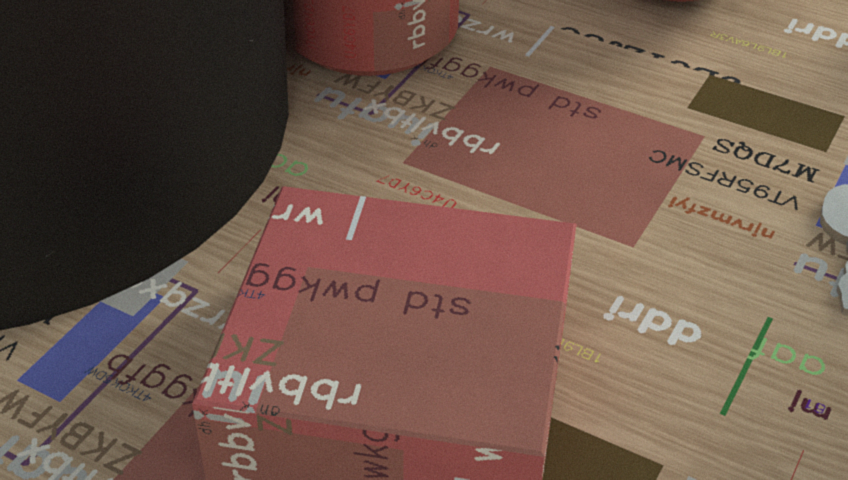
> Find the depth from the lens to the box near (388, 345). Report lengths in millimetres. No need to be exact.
287
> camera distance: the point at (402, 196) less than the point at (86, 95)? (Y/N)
N
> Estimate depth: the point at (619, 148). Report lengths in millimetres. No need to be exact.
389
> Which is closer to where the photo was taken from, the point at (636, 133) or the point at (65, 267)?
point at (65, 267)
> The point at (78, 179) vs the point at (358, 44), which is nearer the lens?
point at (78, 179)
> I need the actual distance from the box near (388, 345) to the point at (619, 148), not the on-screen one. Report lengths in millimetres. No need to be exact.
134
